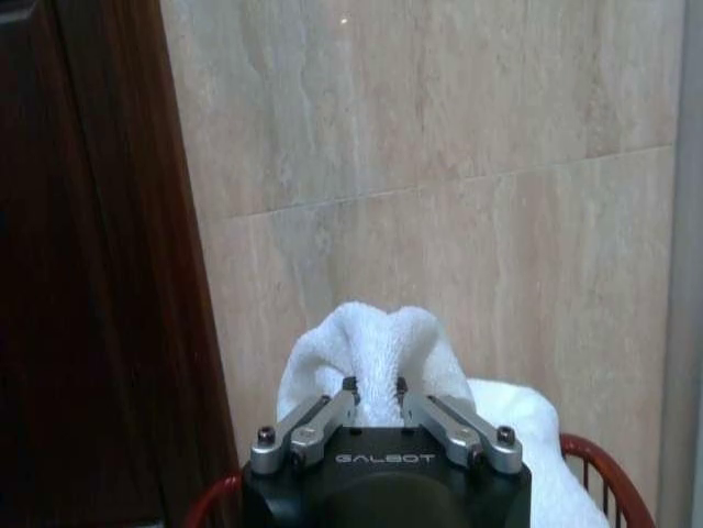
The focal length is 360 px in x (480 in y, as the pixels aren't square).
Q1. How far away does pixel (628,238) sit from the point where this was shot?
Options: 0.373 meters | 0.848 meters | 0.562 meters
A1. 0.373 meters

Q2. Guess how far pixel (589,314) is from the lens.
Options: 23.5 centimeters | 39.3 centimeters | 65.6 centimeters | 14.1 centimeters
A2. 39.3 centimeters

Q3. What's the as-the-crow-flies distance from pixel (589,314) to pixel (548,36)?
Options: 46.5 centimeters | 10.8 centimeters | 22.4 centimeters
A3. 22.4 centimeters

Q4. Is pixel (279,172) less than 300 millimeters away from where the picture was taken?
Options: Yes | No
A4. No

